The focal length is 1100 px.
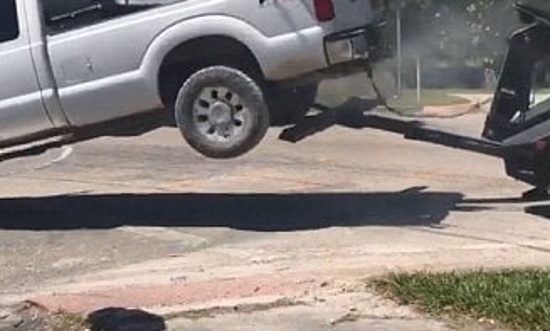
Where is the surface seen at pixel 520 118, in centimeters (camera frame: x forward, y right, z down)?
(1067, 241, -46)

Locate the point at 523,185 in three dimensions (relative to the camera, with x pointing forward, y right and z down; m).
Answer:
(13.04, 2.97, 0.24)

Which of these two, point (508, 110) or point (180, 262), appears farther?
point (508, 110)

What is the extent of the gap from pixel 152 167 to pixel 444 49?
21089 mm

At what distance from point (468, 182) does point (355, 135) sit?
7197mm

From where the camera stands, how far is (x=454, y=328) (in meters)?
6.20

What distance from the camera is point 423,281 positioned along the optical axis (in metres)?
7.15

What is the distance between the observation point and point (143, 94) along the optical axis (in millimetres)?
9811

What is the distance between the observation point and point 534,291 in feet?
21.8

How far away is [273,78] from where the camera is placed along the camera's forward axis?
9.46 m

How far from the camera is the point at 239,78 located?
371 inches

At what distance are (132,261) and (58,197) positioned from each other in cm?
475

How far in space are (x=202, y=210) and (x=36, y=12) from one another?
296 centimetres

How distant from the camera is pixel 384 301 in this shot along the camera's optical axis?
6.87 meters

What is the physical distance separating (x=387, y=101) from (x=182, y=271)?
3.33m

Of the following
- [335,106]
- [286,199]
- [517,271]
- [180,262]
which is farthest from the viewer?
[286,199]

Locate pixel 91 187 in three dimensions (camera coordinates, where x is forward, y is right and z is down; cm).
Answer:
(1455, -240, 28)

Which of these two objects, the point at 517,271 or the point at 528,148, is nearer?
the point at 517,271

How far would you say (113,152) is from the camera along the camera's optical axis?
19.4 meters

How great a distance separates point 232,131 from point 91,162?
876cm

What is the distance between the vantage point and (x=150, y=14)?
976cm

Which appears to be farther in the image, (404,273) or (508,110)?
(508,110)

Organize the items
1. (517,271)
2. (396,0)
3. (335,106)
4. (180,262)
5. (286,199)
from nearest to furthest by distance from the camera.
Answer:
(517,271), (180,262), (335,106), (286,199), (396,0)
